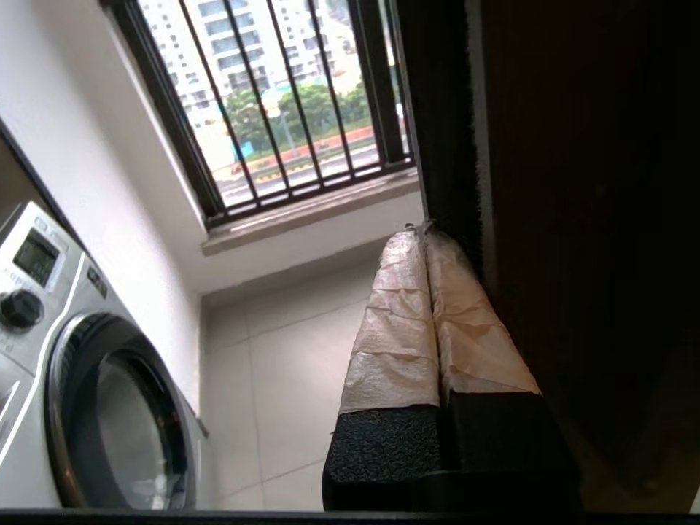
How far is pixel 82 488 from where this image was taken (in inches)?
31.67

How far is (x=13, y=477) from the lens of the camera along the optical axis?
2.294ft

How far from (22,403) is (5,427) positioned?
5.9cm

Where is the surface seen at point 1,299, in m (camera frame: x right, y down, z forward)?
(-0.631, 0.067, 0.895)

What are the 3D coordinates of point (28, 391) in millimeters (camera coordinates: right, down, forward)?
(-531, 214, 812)

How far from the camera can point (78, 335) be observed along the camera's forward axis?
1018mm

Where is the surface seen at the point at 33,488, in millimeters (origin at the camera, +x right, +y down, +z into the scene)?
(-473, 338, 729)

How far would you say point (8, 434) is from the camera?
0.729m

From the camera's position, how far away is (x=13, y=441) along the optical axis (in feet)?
2.393

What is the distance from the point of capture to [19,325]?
2.955 feet

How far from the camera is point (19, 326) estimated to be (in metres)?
0.901

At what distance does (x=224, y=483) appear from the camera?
141.0cm

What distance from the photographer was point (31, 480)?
0.732 m
